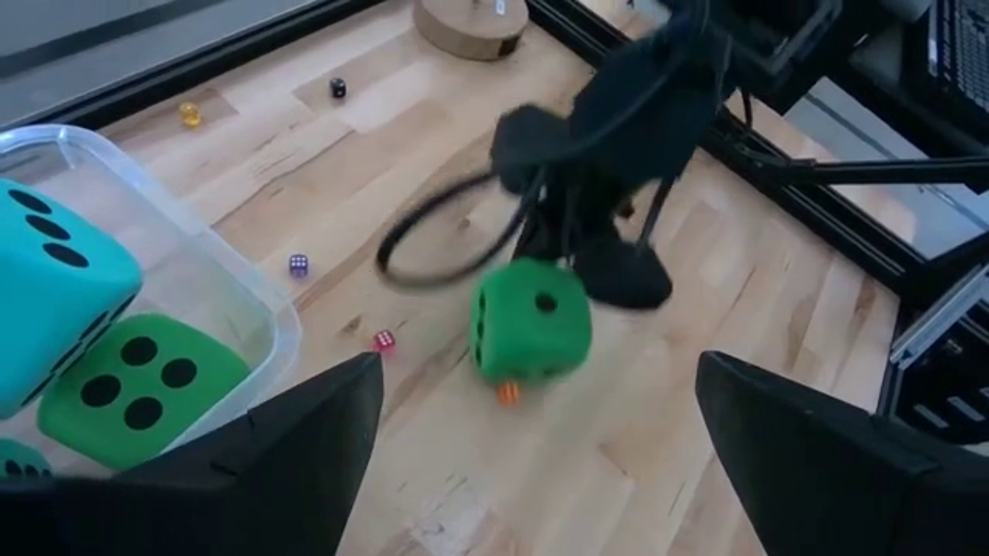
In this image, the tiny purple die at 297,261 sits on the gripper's left.
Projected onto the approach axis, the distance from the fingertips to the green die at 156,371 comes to 14 centimeters.
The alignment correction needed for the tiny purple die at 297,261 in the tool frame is 17 centimeters left and 7 centimeters down.
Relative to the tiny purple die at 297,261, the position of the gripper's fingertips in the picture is lower.
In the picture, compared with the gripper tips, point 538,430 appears lower.
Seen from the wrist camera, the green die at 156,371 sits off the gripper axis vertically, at 8 centimeters down.
